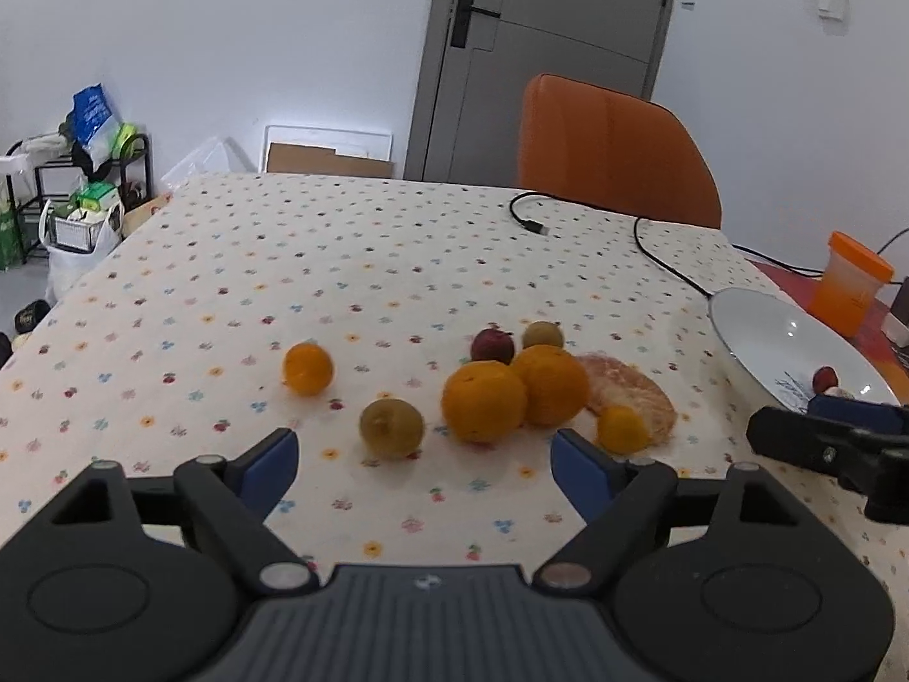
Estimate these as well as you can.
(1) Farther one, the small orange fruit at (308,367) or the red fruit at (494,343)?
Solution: The red fruit
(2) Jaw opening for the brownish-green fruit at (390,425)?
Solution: 1.1 in
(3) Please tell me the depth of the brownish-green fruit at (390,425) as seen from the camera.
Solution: 7.8 in
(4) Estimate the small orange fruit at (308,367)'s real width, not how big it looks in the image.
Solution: 1.0 in
